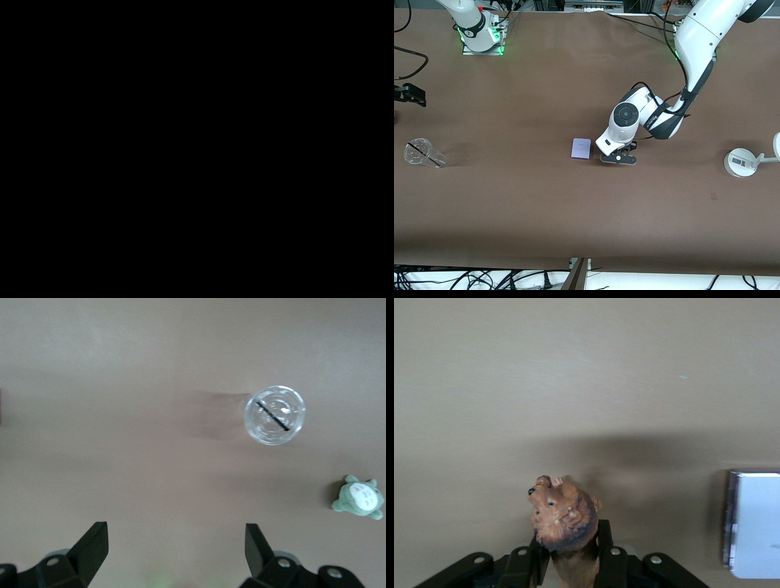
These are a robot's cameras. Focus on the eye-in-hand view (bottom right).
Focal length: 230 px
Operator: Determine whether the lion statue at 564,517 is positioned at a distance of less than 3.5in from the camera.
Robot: no
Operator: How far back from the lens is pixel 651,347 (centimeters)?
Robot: 17.7cm, roughly.
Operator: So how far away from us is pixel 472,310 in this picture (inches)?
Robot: Depth: 6.9in.
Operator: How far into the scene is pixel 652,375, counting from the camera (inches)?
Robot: Its depth is about 7.1in.
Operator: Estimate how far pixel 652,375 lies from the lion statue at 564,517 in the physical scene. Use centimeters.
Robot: I get 12.7cm.
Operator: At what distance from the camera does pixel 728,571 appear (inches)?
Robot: 8.0in, roughly.
